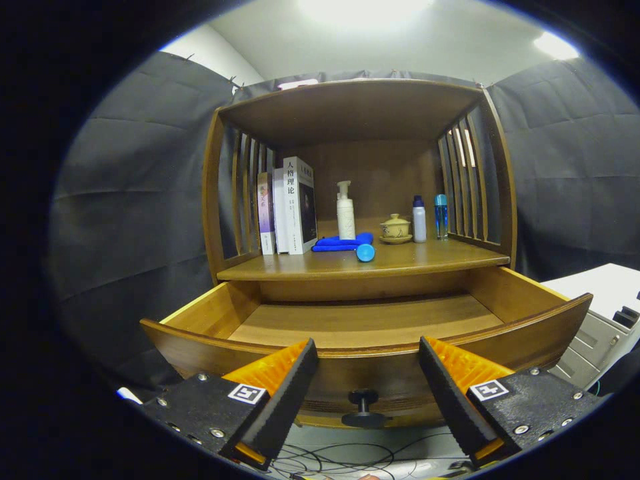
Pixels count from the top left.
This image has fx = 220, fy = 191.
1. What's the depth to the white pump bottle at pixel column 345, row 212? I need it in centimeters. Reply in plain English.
The distance from the camera to the white pump bottle at pixel column 345, row 212 is 55.4 cm.
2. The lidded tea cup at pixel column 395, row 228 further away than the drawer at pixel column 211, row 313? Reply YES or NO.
YES
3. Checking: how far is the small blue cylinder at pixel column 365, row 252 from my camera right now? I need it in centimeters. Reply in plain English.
Seen from the camera, the small blue cylinder at pixel column 365, row 252 lies at a depth of 37.3 cm.
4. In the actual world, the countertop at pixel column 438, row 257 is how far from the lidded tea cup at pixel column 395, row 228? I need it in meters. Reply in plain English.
The distance separating the countertop at pixel column 438, row 257 and the lidded tea cup at pixel column 395, row 228 is roughly 0.190 m.
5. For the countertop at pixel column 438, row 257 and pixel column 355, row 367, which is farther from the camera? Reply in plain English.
Of the pair the countertop at pixel column 438, row 257 and pixel column 355, row 367, the one farther out is the countertop at pixel column 438, row 257.
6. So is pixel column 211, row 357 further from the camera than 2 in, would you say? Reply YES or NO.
YES
